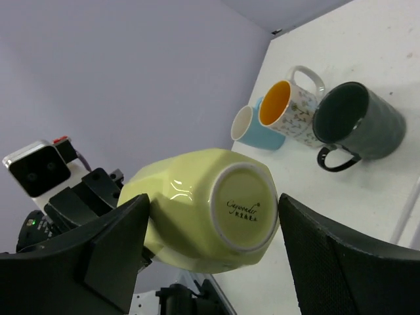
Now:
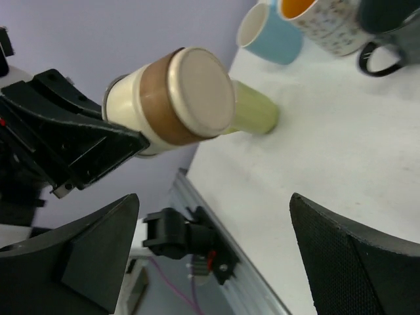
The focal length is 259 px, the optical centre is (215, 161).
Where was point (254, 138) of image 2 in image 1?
hidden
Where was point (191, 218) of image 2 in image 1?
[198, 292]
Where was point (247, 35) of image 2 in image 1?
[238, 129]
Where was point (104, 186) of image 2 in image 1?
hidden
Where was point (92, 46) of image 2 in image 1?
[114, 140]
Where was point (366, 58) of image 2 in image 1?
[323, 158]
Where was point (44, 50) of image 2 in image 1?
[75, 146]
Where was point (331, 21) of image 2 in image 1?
[297, 126]
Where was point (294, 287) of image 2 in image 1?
out of view
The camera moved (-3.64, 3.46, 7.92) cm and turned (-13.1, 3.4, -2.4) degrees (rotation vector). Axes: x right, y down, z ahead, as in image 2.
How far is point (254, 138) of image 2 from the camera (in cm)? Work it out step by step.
In image 1: hidden, so can't triangulate
Depth ~ 54.4 cm
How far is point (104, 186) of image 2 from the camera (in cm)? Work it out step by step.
In image 1: hidden, so can't triangulate
Depth ~ 73.1 cm
